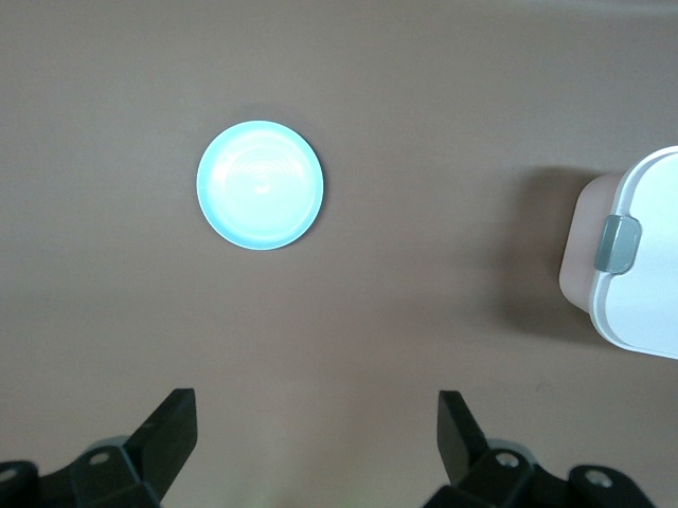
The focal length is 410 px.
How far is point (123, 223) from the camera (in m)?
0.625
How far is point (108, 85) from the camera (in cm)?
59.6
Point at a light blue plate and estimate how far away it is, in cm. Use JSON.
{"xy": [260, 175], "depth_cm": 60.3}
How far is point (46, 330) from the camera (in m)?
0.654
